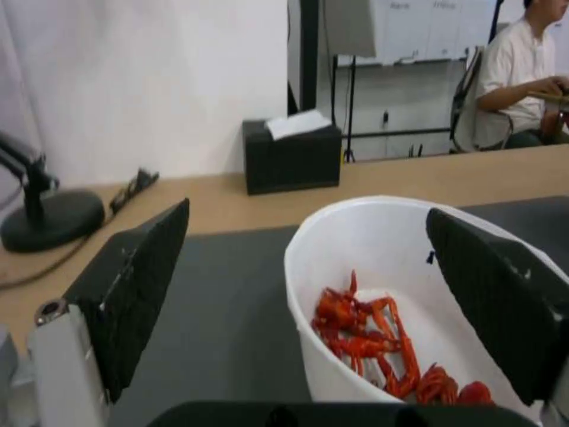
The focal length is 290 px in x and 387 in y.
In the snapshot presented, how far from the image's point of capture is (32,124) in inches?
23.81

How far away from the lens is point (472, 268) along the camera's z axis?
0.307 ft

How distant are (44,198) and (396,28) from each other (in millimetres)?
2962

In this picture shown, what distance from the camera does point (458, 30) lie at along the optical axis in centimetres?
286.4

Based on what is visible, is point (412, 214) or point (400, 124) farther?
point (400, 124)

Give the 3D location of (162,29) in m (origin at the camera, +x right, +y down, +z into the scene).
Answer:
(-0.264, -0.297, 0.606)

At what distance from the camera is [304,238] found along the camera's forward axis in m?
0.301

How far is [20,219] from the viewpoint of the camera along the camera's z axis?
1.594 ft

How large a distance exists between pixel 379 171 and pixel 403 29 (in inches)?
100.18

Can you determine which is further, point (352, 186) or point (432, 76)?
point (432, 76)

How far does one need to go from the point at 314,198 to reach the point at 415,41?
2.797 metres

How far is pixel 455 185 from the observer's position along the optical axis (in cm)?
62.8

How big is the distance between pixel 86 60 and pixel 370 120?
9.737 ft

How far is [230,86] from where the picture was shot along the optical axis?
661 mm

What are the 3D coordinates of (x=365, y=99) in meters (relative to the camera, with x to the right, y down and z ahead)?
(0.854, -0.935, 3.095)

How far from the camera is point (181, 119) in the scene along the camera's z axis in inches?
26.05

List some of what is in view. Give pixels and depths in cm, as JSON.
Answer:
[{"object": "bowl", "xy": [356, 249], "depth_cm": 34.4}]
